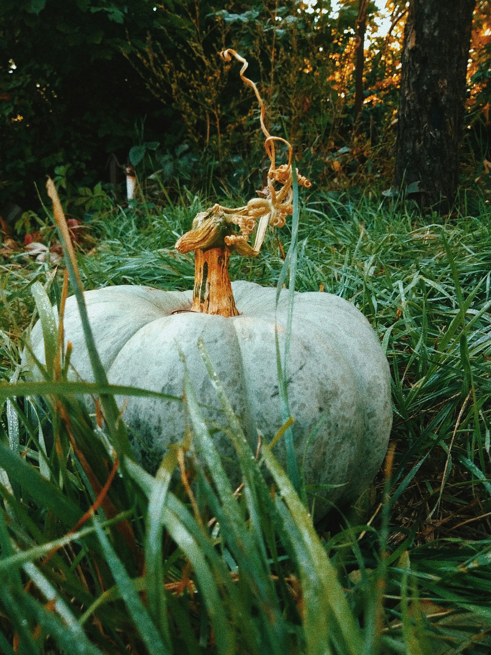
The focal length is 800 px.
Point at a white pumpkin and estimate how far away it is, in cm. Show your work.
Location: (246, 373)
Endpoints: (37, 323), (390, 415)
Apparent span = sqrt((390 - 37)^2 + (415 - 323)^2) = 365 px
Physical span ≈ 27.3 cm
Depth = focal length * physical span / apparent span = 800 * 27.3 / 365 = 59.8 cm
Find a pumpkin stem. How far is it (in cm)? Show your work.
Location: (213, 283)
Endpoints: (209, 248), (217, 313)
Apparent span = sqrt((217 - 209)^2 + (313 - 248)^2) = 65 px
Physical span ≈ 5.6 cm
Depth = focal length * physical span / apparent span = 800 * 5.6 / 65 = 68.9 cm
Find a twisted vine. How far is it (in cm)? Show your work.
Location: (256, 207)
Endpoints: (230, 249), (248, 64)
Apparent span = sqrt((248 - 230)^2 + (249 - 64)^2) = 186 px
Physical span ≈ 15.7 cm
Depth = focal length * physical span / apparent span = 800 * 15.7 / 186 = 67.5 cm
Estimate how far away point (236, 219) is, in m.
0.67
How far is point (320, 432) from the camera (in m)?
0.58
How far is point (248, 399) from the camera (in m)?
0.58
